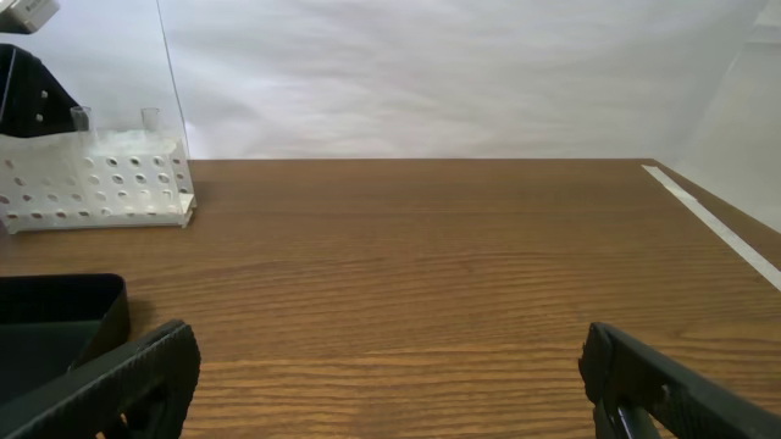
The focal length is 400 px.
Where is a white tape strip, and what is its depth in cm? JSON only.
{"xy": [734, 239], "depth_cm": 48.9}
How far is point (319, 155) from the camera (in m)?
0.623
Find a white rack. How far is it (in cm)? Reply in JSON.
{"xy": [112, 183], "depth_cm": 40.6}
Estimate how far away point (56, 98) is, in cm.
37.0
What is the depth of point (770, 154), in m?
0.577
